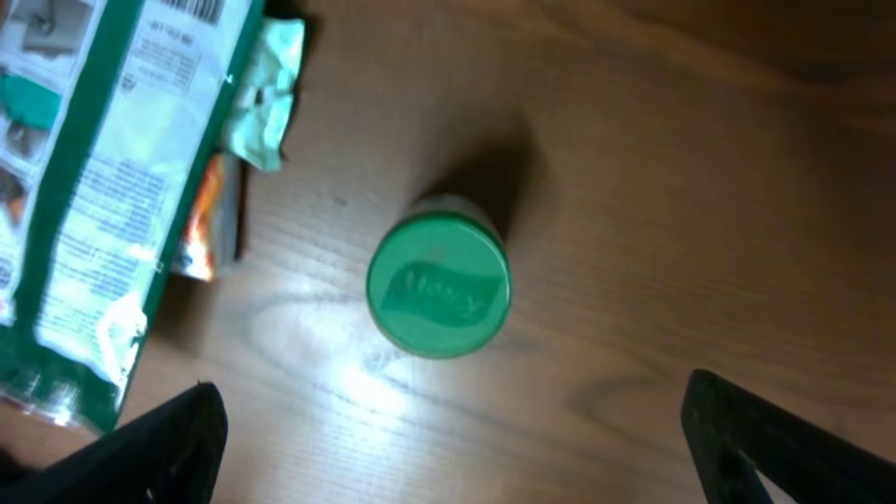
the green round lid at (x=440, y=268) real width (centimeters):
6.1
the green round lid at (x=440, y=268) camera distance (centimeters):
19.3
